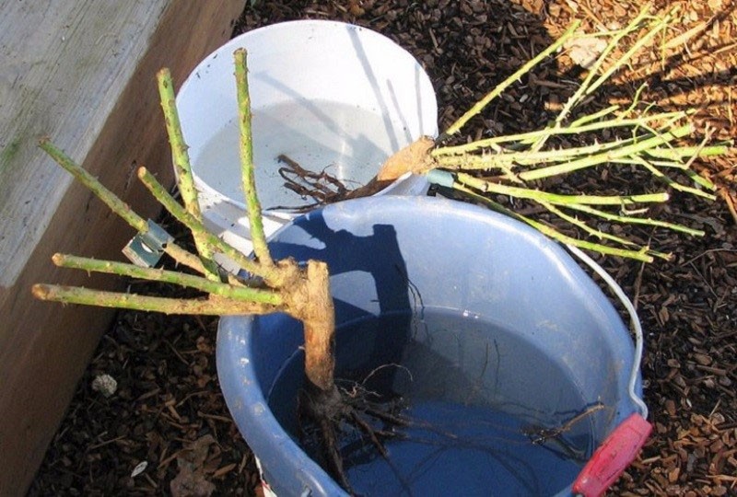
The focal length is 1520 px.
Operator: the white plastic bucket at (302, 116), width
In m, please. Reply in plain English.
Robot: It measures about 0.30 m.
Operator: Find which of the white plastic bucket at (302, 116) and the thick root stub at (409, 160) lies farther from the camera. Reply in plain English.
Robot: It would be the white plastic bucket.
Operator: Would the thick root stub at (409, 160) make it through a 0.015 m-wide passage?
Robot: No
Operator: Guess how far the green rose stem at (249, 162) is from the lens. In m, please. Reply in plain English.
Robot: Somewhere near 1.32 m.
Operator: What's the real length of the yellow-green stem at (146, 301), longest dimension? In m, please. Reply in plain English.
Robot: Roughly 0.21 m.
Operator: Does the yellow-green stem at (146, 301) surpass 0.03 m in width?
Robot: No
